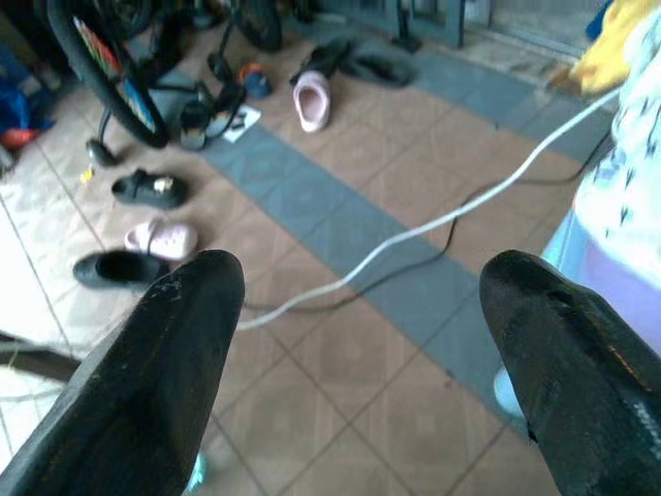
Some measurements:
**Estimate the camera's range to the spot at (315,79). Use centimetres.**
113.0 cm

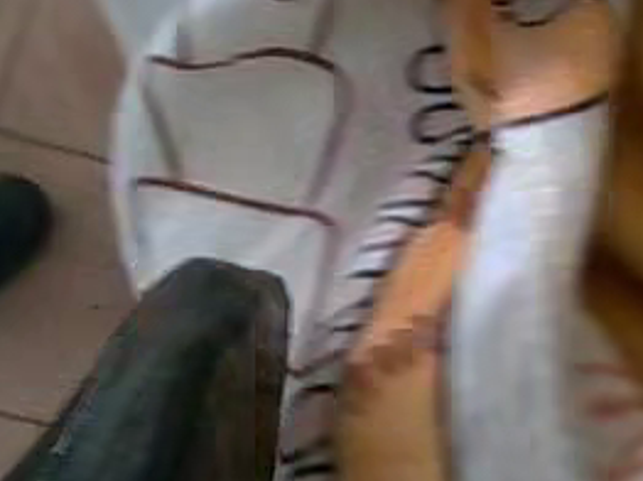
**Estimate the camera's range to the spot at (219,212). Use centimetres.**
13.2 cm

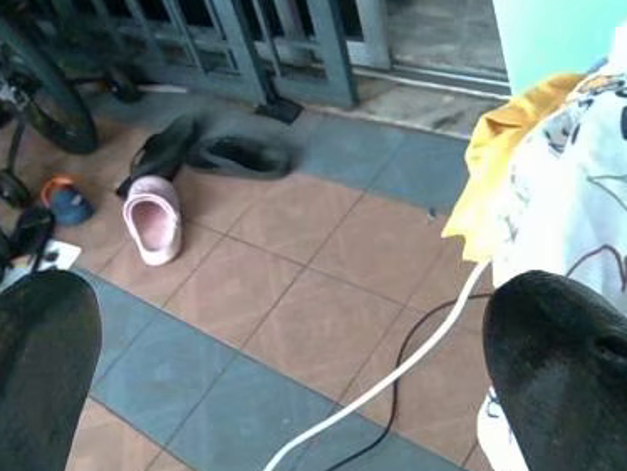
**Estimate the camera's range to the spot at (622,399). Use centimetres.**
7.1 cm

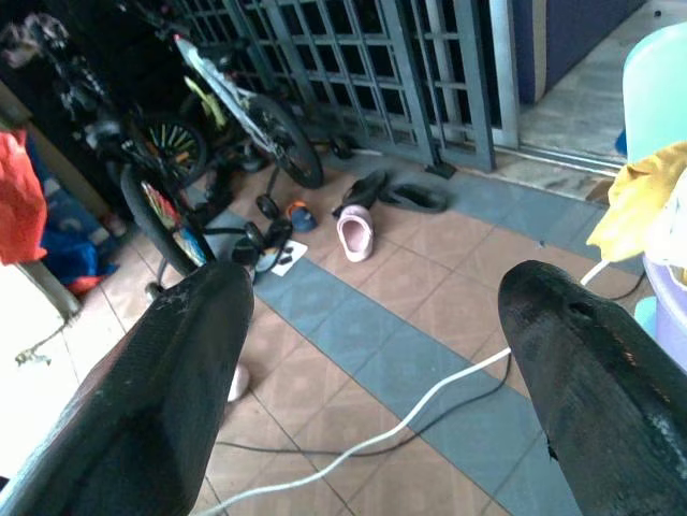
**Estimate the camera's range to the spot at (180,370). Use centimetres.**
6.4 cm

